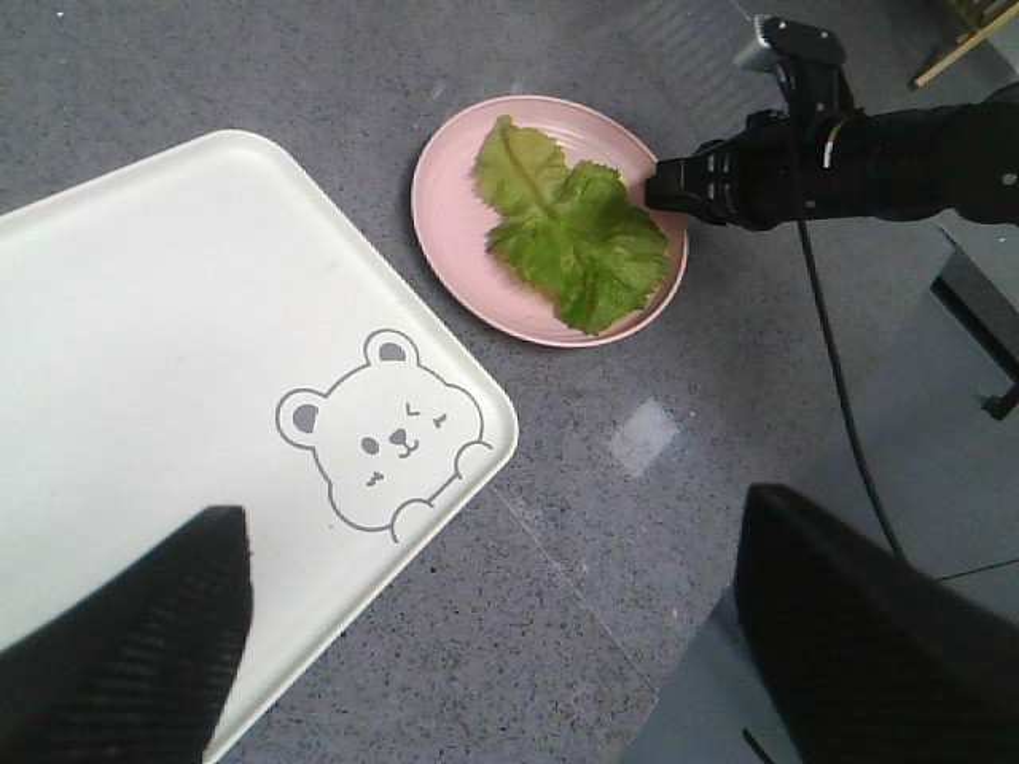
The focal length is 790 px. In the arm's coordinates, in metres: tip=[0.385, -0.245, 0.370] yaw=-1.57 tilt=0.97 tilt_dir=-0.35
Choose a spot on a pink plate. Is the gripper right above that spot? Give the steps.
Pink plate: at (454, 222)
Where the gripper would land: (171, 709)
Offset right in the image ≈ 0.125 m
Offset up in the image ≈ 0.310 m
Image right, in the arm's axes = (cos(yaw), sin(yaw)) = (cos(-1.57), sin(-1.57)) = (0.001, -1.000)
Image up, in the arm's axes = (-sin(yaw), cos(yaw)) = (1.000, 0.001)
Move = offset right × image right + offset up × image up = 0.125 × (0.001, -1.000) + 0.310 × (1.000, 0.001) = (0.310, -0.125) m
Goal = tip + move = (0.385, -0.245) + (0.310, -0.125) = (0.695, -0.370) m
Distance to move = √(0.310² + (-0.125)²) = 0.334 m
Lined up (within 0.02 m)? 0.334 ≥ 0.02, so no
